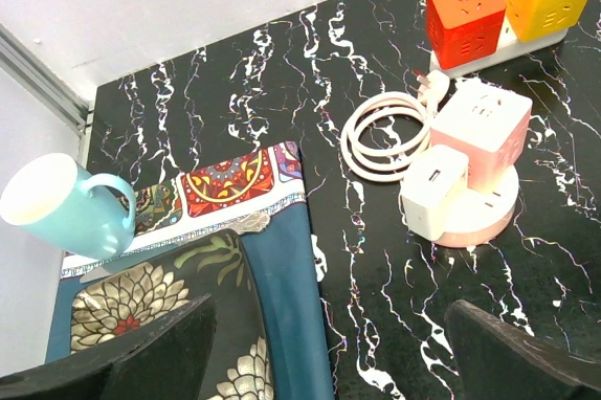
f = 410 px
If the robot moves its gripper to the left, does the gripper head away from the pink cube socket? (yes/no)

Yes.

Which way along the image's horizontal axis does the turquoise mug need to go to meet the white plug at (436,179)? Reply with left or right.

Right.

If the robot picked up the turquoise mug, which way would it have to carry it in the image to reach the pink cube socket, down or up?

Up.

